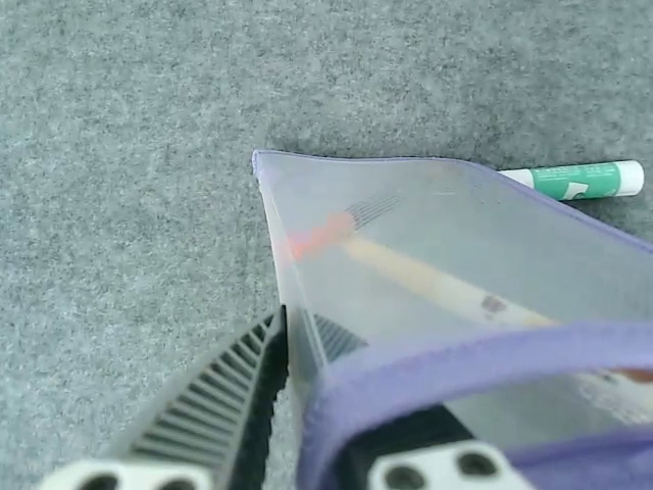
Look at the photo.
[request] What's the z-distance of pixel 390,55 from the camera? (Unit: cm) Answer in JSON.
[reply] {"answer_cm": 29.3}
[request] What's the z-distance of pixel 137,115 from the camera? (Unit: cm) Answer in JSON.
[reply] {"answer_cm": 29.8}
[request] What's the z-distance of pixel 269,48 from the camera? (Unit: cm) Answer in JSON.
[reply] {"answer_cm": 29.8}
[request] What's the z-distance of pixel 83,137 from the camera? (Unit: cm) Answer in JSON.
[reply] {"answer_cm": 29.8}
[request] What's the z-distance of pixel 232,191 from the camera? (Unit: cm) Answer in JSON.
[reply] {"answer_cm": 28.8}
